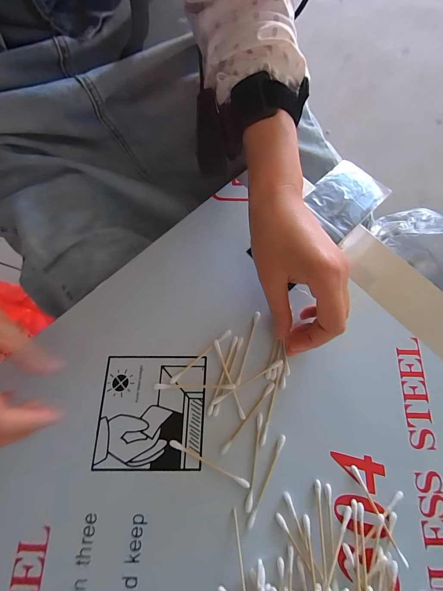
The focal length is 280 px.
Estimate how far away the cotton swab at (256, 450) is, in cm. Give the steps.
Endpoints: (260, 412), (248, 513)
Actual size ≈ 8.4 cm
Size in pixels = √((260 − 248)² + (513 − 412)²) = 102 px
Depth = focal length × actual size ÷ size in pixels = 280 × 8.4 ÷ 102 = 23.1 cm
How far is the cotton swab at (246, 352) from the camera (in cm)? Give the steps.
Endpoints: (258, 311), (236, 385)
Actual size ≈ 7.1 cm
Size in pixels = √((258 − 236)² + (385 − 311)²) = 77 px
Depth = focal length × actual size ÷ size in pixels = 280 × 7.1 ÷ 77 = 25.8 cm
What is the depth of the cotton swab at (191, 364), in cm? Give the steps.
Endpoints: (170, 384), (229, 330)
Actual size ≈ 7.3 cm
Size in pixels = √((229 − 170)² + (384 − 330)²) = 80 px
Depth = focal length × actual size ÷ size in pixels = 280 × 7.3 ÷ 80 = 25.6 cm
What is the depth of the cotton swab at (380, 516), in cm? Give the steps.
Endpoints: (352, 465), (408, 568)
Actual size ≈ 9.2 cm
Size in pixels = √((408 − 352)² + (568 − 465)²) = 117 px
Depth = focal length × actual size ÷ size in pixels = 280 × 9.2 ÷ 117 = 22.0 cm
